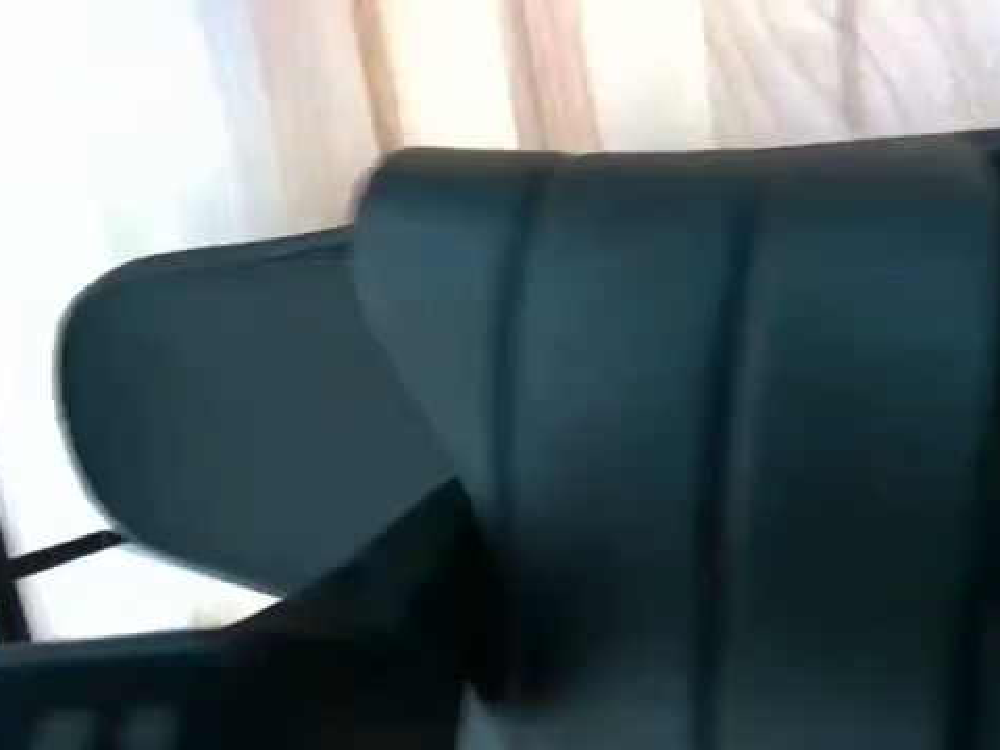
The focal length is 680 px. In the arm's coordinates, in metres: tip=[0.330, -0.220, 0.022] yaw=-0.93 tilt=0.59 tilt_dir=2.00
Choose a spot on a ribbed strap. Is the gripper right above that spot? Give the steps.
Ribbed strap: pixel (732, 396)
Spot straight below the gripper: (655, 499)
Error right in the image ~ 0.021 m
Error up in the image ~ 0.025 m
Image right, in the arm's axes = (cos(yaw), sin(yaw)) = (cos(-0.93), sin(-0.93)) = (0.598, -0.802)
Image up, in the arm's axes = (-sin(yaw), cos(yaw)) = (0.802, 0.598)
Move = error right * image right + error up * image up = 0.021 * (0.598, -0.802) + 0.025 * (0.802, 0.598) = (0.033, -0.002) m
Goal = tip + move = (0.330, -0.220) + (0.033, -0.002) = (0.363, -0.222) m
Length of the move = sqrt(0.033**2 + (-0.002)**2) = 0.033 m
Lined up (within 0.02 m)? 0.033 >= 0.02, so no
